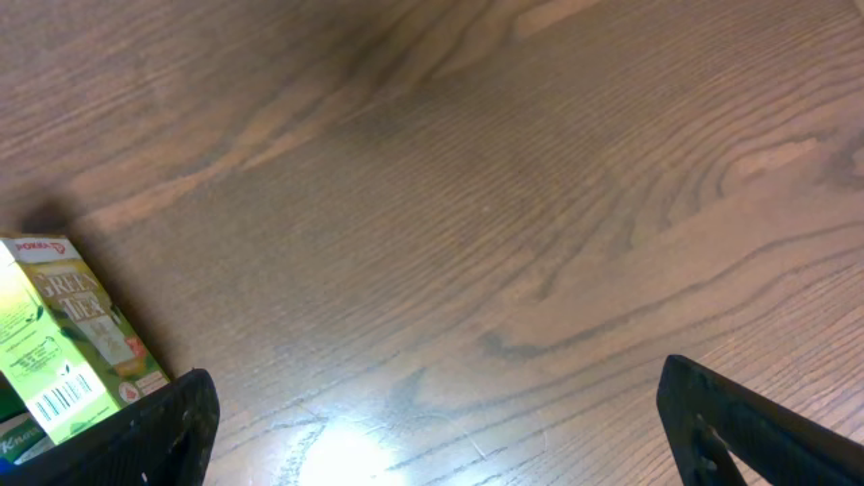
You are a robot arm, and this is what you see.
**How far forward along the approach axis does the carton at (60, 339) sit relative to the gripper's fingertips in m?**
0.118 m

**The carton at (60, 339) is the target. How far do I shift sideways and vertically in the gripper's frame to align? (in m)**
left 0.200 m; down 0.075 m

